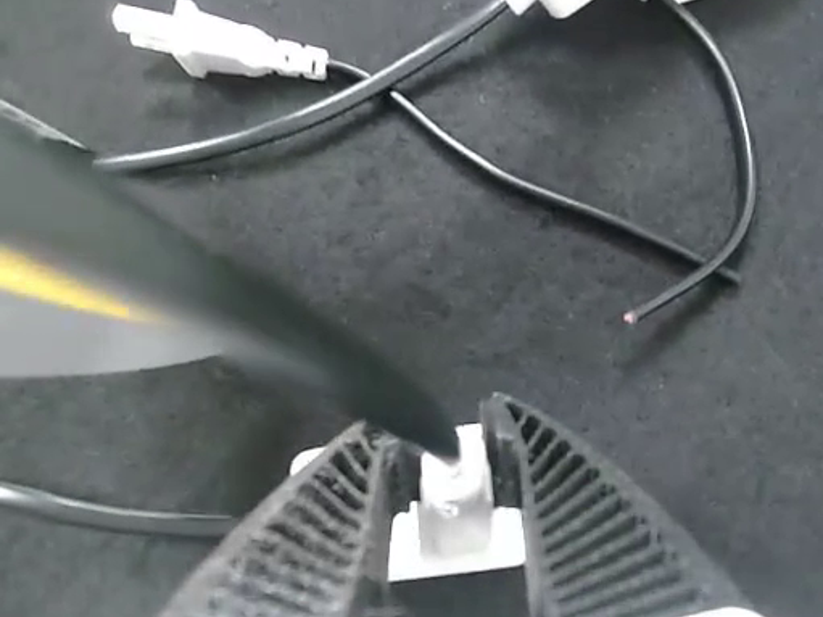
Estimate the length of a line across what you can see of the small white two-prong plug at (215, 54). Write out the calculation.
Physical span ≈ 1.6 cm
Opposite edges: (208, 73), (228, 21)
Apparent span = √((228 − 208)² + (73 − 21)²) = 56 px
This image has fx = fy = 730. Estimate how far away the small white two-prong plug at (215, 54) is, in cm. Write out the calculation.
Depth = focal length × physical span ÷ apparent span = 730 × 1.6 ÷ 56 = 20.9 cm
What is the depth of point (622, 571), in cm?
9.0
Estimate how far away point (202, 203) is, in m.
0.194
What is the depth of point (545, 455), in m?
0.115
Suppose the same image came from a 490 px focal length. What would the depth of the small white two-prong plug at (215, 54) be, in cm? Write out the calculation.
Depth = focal length × physical span ÷ apparent span = 490 × 1.6 ÷ 56 = 14.0 cm
